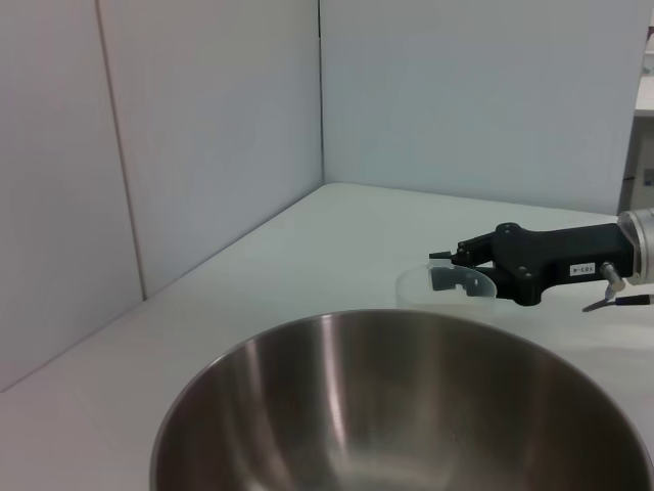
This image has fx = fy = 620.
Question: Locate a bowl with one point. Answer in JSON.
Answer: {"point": [409, 419]}

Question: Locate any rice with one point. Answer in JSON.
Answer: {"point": null}

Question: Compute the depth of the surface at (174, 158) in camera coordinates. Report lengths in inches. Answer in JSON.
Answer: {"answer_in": 23.9}

